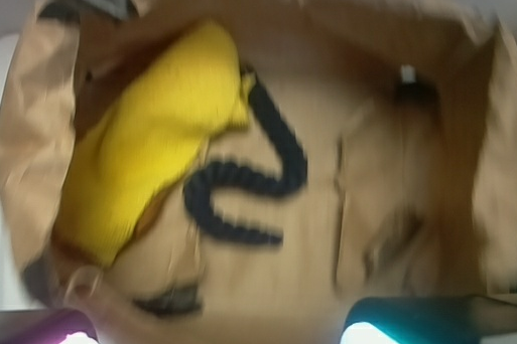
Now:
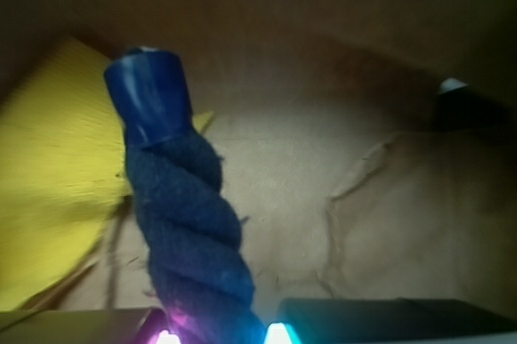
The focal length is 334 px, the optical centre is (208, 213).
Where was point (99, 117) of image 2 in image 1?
[222, 69]
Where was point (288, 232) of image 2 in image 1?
[318, 151]
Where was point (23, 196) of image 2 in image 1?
[164, 115]
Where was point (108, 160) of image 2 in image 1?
[224, 99]
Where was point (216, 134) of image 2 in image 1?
[279, 91]
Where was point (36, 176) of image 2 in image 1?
[176, 103]
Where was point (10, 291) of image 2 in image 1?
[145, 178]
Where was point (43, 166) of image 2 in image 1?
[182, 97]
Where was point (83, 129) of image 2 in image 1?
[211, 77]
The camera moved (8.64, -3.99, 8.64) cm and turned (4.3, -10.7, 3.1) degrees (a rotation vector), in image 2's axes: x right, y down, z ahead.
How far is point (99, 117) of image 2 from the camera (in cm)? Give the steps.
Same point in image 1: (222, 69)
Lens distortion: small
Corrected for the turn = (222, 69) rotated by (-4.3, 10.7, -3.1) degrees = (277, 93)
Disparity in x = 277 - 99 = 178 px
Pixels from centre = 277 - 208 = 69 px
Depth = (focal length * move right - pixels from centre * move ahead) / disparity = (334 * 8.64 - 69 * 8.64) / 178 = (2885.76 - 596.16) / 178 = 2289.6 / 178 = 12.9 cm
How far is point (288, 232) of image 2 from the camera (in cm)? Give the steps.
Same point in image 1: (318, 151)
Lens distortion: small
Corrected for the turn = (318, 151) rotated by (-4.3, 10.7, -3.1) degrees = (387, 165)
Disparity in x = 387 - 288 = 99 px
Pixels from centre = 387 - 208 = 179 px
Depth = (focal length * move right - pixels from centre * move ahead) / disparity = (334 * 8.64 - 179 * 8.64) / 99 = (2885.76 - 1546.56) / 99 = 1339.2 / 99 = 13.5 cm
